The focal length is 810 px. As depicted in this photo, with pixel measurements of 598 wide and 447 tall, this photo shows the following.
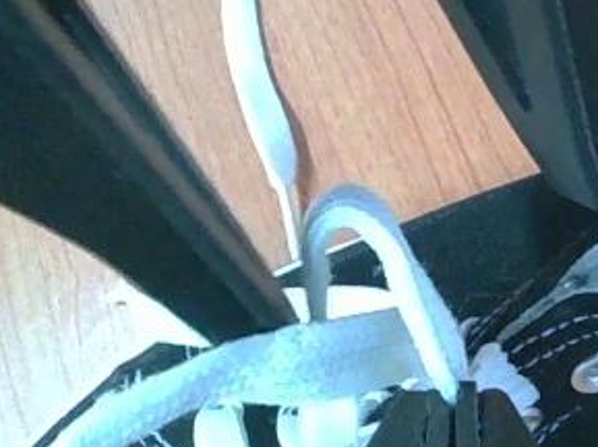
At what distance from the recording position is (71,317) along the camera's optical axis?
0.774 feet

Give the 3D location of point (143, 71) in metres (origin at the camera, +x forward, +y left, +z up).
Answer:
(0.250, 0.046, 0.046)

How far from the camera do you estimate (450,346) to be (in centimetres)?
9.6

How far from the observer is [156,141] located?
0.09 m

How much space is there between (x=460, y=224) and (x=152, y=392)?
0.09m

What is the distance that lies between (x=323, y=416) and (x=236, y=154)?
0.10 metres

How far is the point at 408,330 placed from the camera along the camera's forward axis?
97 millimetres

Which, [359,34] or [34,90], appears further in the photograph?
[359,34]

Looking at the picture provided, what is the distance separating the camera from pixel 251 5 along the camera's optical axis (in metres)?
0.24

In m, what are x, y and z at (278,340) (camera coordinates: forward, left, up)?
(0.099, 0.002, -0.014)

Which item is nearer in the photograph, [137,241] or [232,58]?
[137,241]

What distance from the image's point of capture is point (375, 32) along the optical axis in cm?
21.9

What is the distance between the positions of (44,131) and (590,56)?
0.06 m

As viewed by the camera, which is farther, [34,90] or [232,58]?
[232,58]

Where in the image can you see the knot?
(503, 377)

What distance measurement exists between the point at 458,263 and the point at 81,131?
10.0cm

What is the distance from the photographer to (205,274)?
90 mm

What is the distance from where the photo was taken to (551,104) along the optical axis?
0.10 meters
